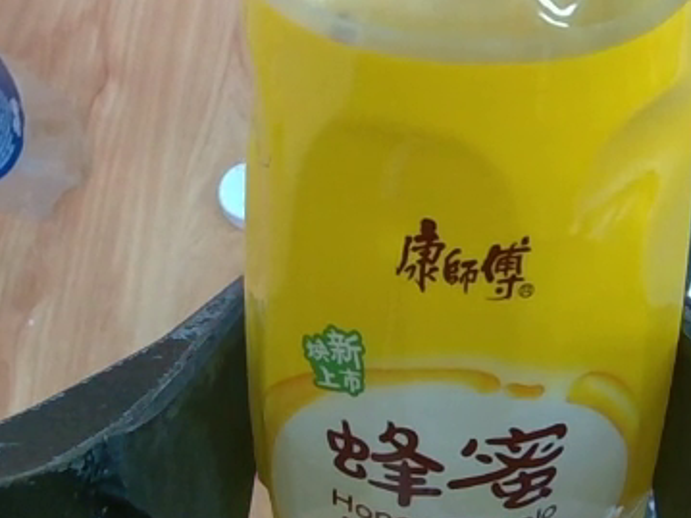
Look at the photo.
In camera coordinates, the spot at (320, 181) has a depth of 9 centimeters.
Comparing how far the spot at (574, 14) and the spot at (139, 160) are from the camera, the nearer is the spot at (574, 14).
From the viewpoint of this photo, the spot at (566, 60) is 8 centimeters away.
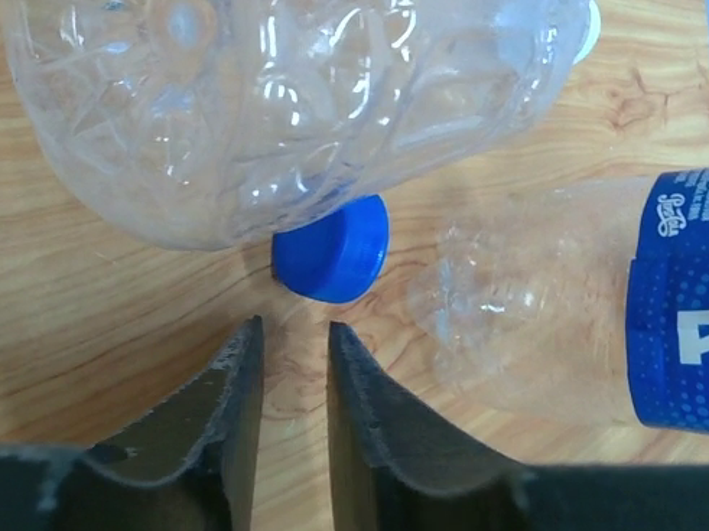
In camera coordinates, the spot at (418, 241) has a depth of 20 centimeters.
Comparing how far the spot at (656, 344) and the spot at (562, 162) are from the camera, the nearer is the spot at (656, 344).
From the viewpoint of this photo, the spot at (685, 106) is 40 centimeters away.
